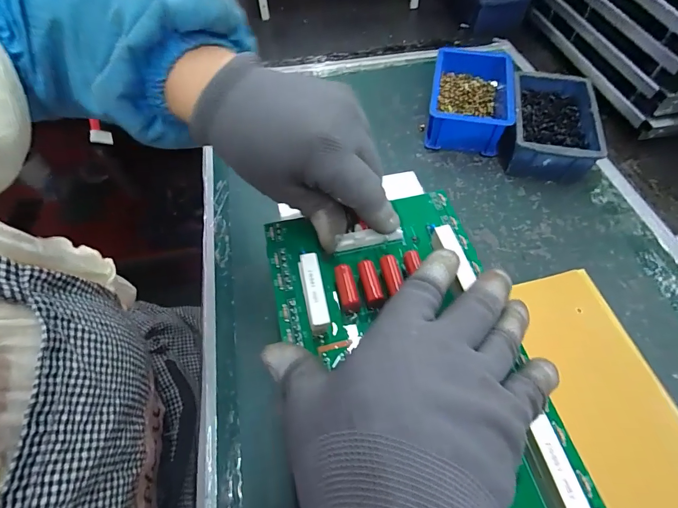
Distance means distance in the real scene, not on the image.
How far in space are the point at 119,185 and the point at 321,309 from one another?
120.5 centimetres

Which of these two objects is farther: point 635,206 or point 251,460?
point 635,206

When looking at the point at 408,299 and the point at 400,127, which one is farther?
the point at 400,127

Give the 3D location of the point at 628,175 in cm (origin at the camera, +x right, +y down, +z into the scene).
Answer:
(35.6, -9.7, 44.4)

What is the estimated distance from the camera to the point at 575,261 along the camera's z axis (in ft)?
1.243

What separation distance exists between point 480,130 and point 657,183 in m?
0.225

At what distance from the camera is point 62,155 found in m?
1.097

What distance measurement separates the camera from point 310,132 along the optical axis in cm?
18.3

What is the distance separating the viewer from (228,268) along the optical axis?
38.1 cm

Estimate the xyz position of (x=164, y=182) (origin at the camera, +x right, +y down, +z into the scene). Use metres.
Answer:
(-0.565, -0.233, 1.169)

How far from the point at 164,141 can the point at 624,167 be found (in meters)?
0.519

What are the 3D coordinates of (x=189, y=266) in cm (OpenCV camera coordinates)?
(-42.7, 3.6, 103.6)

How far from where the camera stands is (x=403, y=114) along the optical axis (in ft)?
1.672

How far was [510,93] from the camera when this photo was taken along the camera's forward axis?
0.449 meters

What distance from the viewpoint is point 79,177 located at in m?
1.128

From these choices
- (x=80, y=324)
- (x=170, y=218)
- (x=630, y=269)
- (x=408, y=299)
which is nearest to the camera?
(x=408, y=299)

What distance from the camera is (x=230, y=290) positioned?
0.370 meters

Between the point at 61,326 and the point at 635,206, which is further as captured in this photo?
the point at 635,206

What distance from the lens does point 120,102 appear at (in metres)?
0.194

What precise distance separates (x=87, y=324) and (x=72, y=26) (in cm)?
17.8

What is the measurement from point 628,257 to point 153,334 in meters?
0.528

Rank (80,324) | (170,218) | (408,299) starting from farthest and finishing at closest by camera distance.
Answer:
(170,218) → (80,324) → (408,299)

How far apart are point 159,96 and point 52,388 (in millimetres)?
166
